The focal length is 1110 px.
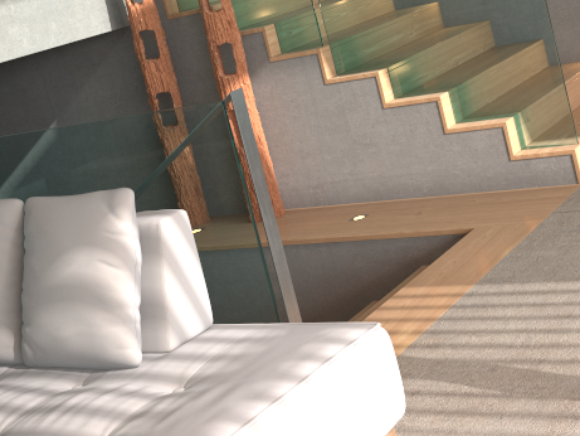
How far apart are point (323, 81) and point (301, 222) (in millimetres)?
757

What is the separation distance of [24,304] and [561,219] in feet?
7.95

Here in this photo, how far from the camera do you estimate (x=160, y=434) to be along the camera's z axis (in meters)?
2.67

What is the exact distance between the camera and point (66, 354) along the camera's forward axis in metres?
3.30

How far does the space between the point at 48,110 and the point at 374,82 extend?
8.04 feet

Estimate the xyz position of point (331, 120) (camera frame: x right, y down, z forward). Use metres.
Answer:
(0.22, -0.52, 5.97)

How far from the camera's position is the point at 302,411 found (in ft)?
9.06

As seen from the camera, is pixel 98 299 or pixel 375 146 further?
pixel 375 146

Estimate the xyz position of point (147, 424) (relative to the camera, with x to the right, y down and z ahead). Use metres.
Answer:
(-0.33, 0.48, 2.76)

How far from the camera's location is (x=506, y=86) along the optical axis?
5.41 metres

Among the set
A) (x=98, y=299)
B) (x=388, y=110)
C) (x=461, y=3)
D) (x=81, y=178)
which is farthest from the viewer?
(x=388, y=110)

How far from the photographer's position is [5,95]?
7.36 m

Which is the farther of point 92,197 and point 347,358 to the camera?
point 92,197

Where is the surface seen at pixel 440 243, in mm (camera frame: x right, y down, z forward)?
(698, 118, 5182)

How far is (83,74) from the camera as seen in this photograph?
6.90m

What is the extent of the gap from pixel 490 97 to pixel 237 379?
2987 millimetres

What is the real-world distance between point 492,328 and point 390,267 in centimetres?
155

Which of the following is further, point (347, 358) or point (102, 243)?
point (102, 243)

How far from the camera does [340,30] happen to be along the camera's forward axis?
5.85 meters

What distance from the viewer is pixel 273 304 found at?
3848mm

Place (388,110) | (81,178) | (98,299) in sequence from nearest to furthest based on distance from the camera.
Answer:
1. (98,299)
2. (81,178)
3. (388,110)

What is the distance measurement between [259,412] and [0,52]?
3657 mm

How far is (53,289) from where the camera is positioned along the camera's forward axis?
10.8ft
